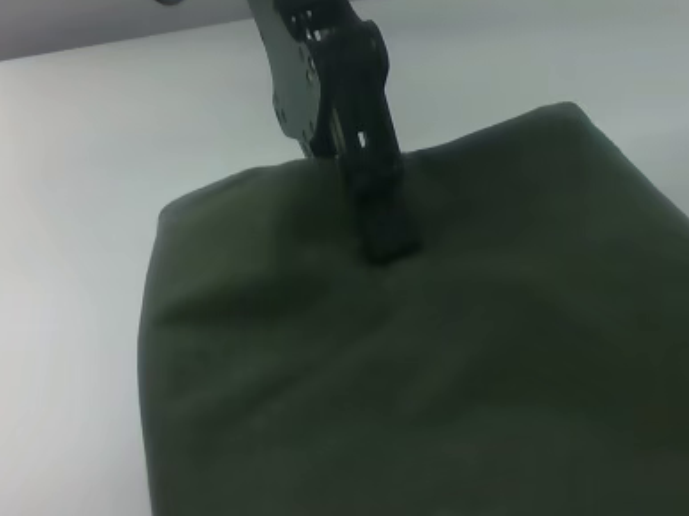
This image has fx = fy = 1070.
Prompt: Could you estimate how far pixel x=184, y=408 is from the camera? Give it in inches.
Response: Approximately 13.7 inches.

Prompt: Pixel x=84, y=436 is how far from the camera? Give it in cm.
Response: Somewhere near 36.2 centimeters.

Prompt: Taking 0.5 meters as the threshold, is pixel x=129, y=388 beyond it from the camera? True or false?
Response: False.

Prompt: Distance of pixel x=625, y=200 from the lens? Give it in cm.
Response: I'd say 42.9 centimeters.

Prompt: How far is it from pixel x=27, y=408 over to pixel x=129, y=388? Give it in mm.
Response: roughly 34 millimeters

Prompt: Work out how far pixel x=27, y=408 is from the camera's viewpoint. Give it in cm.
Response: About 38.0 centimeters.

